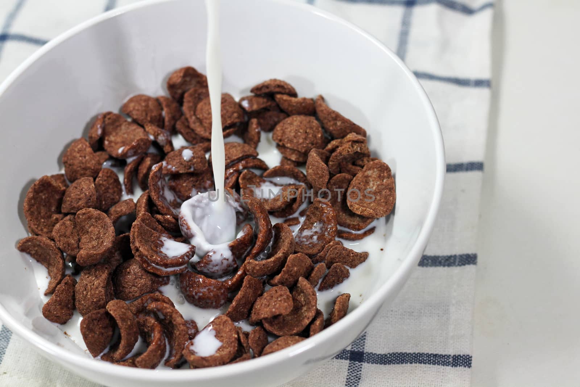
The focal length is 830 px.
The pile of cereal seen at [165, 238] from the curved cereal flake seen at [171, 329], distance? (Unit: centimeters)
approx. 3.3 centimeters
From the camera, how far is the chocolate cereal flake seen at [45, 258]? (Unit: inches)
approx. 11.3 inches
